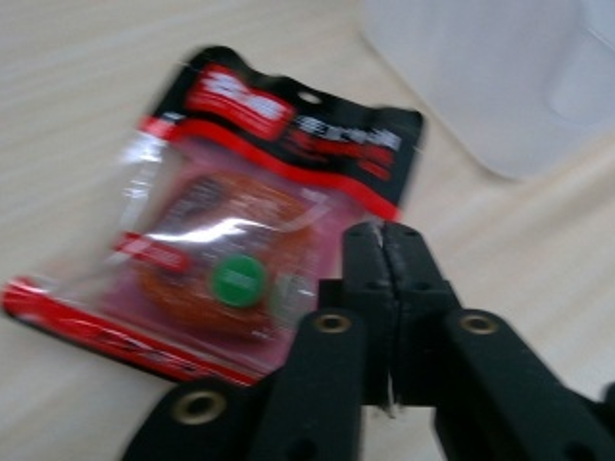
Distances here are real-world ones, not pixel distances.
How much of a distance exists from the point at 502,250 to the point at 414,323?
0.12m

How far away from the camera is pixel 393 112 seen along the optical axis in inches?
7.69

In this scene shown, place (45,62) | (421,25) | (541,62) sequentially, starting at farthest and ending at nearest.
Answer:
(45,62) → (421,25) → (541,62)

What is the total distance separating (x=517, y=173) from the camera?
0.600 ft

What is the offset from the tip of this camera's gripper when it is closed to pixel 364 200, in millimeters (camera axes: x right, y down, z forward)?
(4, -20, 59)

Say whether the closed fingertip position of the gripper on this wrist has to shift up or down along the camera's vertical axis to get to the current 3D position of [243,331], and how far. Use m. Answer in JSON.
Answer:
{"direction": "down", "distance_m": 0.028}

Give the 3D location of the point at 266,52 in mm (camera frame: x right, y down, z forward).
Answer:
(-21, -95, 224)

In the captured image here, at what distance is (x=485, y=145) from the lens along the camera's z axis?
0.18 metres

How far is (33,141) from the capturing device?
0.20m

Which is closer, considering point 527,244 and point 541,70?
point 541,70

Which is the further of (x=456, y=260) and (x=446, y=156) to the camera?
(x=446, y=156)

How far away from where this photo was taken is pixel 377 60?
224 millimetres

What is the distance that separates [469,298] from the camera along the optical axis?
167mm

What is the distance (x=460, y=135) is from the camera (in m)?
0.19

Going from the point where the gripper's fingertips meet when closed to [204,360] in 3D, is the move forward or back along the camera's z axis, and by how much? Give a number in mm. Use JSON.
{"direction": "forward", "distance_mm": 33}

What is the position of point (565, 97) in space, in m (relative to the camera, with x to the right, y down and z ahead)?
(0.093, -0.048, 0.142)

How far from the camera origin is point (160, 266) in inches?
6.16

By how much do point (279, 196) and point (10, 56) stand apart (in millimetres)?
159

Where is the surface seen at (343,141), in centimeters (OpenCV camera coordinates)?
(1.6, -3.9, 18.2)

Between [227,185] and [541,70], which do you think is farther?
[227,185]

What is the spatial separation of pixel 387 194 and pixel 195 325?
0.296ft

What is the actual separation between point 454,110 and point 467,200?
0.139ft

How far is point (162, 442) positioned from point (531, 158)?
6.75 inches

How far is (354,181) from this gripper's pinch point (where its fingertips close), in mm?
67

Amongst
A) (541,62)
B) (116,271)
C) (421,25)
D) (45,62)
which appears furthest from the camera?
(45,62)

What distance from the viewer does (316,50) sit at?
226mm

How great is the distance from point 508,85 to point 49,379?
0.647 ft
